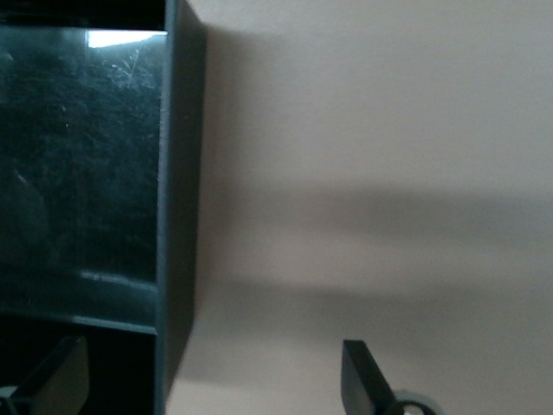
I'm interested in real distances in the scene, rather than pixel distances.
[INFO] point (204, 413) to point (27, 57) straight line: 0.278 m
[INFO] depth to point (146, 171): 0.279 m
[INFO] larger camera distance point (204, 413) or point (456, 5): point (204, 413)
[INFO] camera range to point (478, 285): 0.289 m
